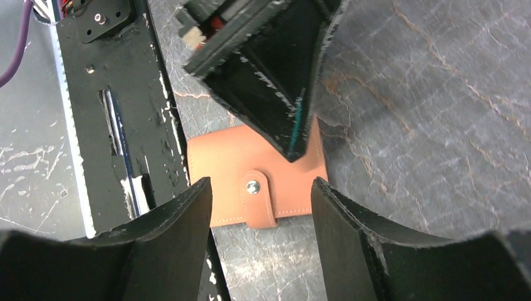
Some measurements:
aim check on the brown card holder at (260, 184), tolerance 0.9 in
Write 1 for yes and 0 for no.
0

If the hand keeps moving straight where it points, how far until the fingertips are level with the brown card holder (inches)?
0.9 in.

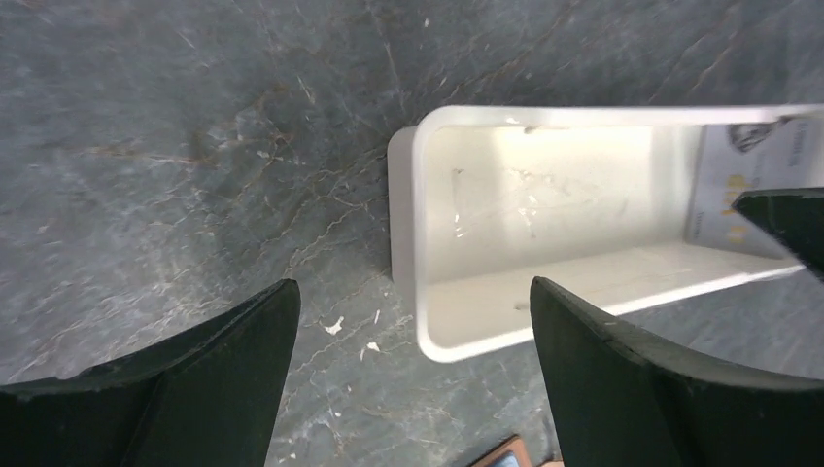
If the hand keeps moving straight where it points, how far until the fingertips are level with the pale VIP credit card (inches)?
4.9 in.

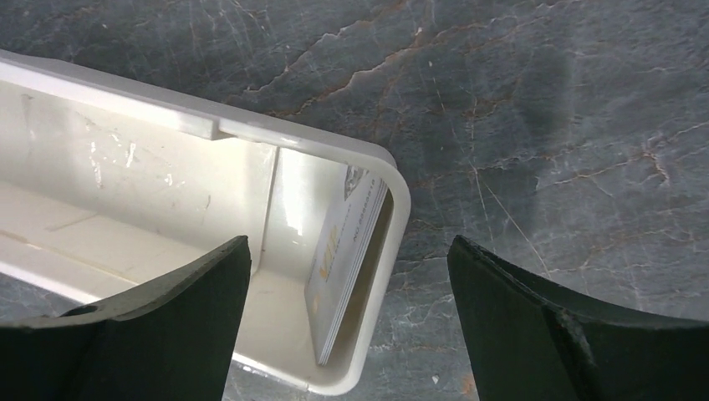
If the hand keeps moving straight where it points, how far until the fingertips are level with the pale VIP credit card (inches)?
0.5 in.

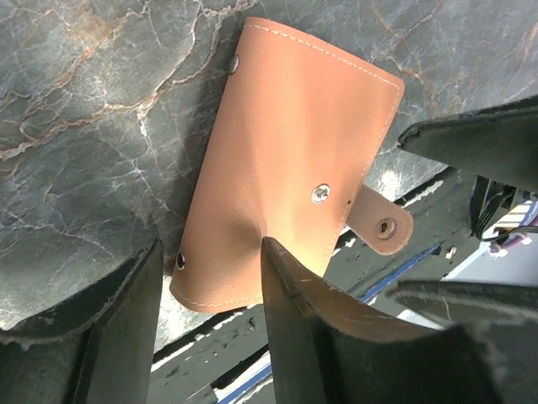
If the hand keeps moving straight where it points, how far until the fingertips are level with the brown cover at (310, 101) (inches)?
1.2 in.

